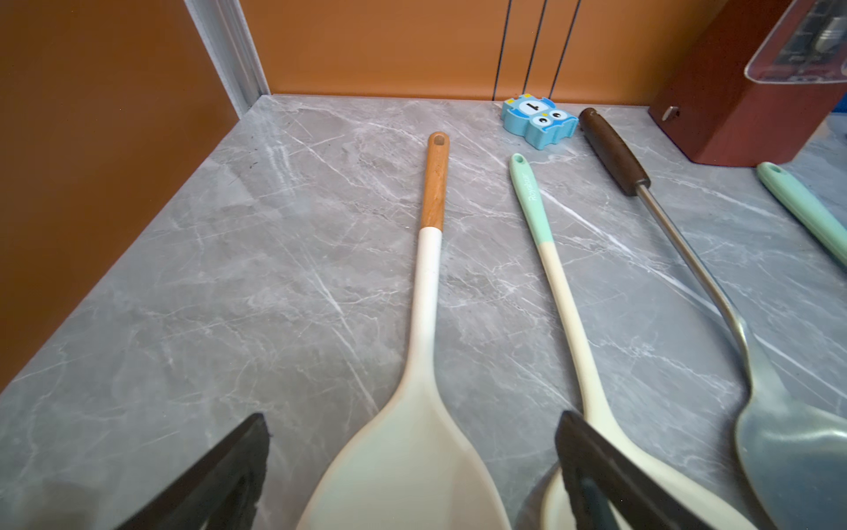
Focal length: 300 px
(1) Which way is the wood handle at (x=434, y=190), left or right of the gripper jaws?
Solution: Right.
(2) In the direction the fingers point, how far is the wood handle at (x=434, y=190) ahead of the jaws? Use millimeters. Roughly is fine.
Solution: 177 mm.
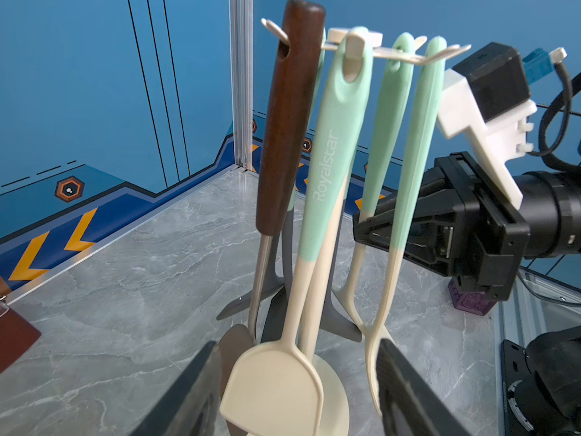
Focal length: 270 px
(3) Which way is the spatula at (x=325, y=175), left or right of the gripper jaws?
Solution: Right.
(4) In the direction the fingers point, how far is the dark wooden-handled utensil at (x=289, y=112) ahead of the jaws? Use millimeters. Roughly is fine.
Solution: 70 mm.
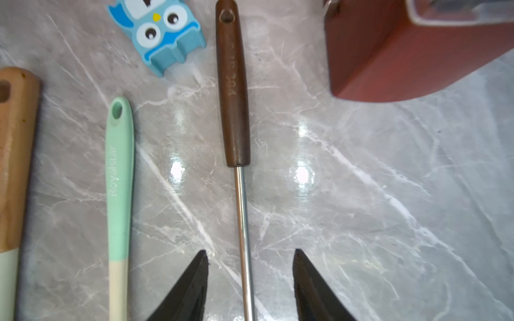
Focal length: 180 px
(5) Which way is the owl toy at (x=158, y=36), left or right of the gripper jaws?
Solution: Left.
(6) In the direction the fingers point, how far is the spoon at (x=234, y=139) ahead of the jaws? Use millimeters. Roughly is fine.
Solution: 55 mm.
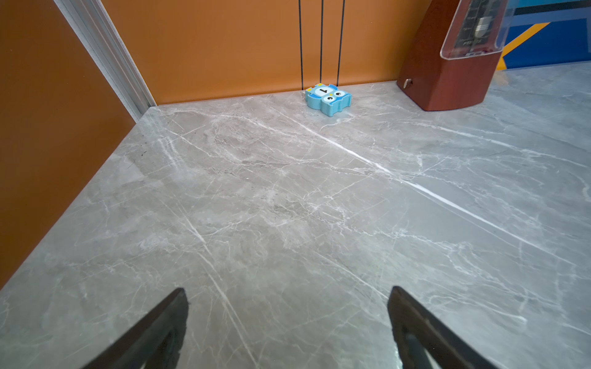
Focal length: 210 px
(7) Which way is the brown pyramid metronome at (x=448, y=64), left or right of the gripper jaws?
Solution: Right.
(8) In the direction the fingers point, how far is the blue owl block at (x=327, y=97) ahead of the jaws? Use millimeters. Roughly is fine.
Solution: 287 mm.
